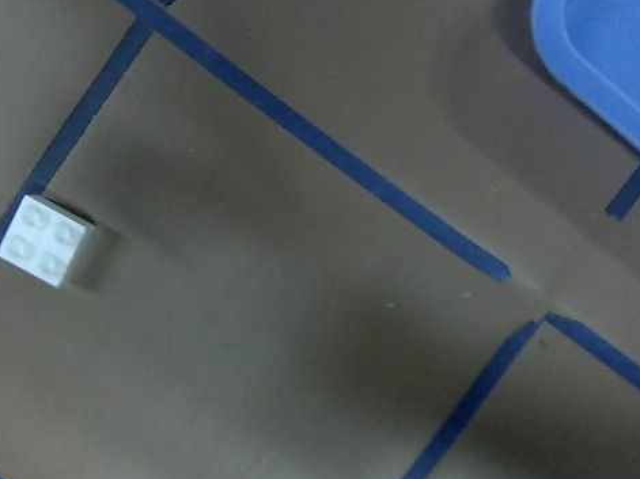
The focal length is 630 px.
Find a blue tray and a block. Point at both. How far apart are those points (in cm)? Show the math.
Blue tray: at (609, 10), depth ≈ 30.0 cm
Block: at (44, 236), depth ≈ 29.8 cm
Offset across the image ≈ 29.0 cm
Depth offset = 30.0 − 29.8 = 0.2 cm
Straight-line distance = √(offset across the image² + depth offset²) = √(29.0² + 0.2²) = 29.0 cm
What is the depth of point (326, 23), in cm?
30.4
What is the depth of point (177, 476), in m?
0.329
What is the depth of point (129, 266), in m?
0.318
